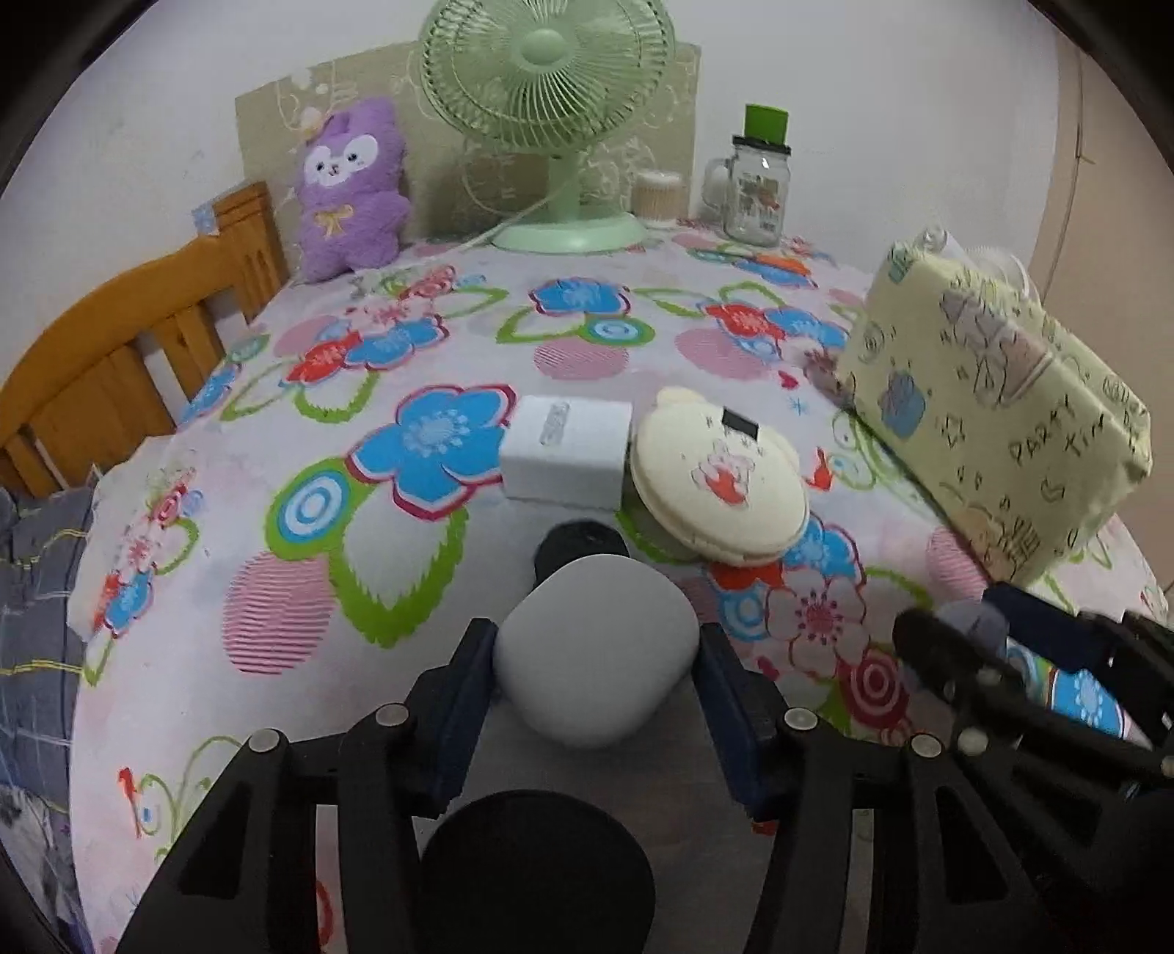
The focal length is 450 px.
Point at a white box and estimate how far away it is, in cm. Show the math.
Location: (564, 448)
Edges: (502, 441), (625, 457)
Span in the image = √((625 − 502)² + (457 − 441)²) = 124 px
True span ≈ 4.5 cm
Depth = focal length × true span / span in the image = 450 × 4.5 / 124 = 16.3 cm
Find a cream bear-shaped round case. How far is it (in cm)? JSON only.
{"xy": [719, 478], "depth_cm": 15.7}
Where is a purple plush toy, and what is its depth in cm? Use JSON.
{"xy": [356, 210], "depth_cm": 34.2}
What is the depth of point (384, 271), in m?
0.381
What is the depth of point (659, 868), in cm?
9.1
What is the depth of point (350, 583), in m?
0.147
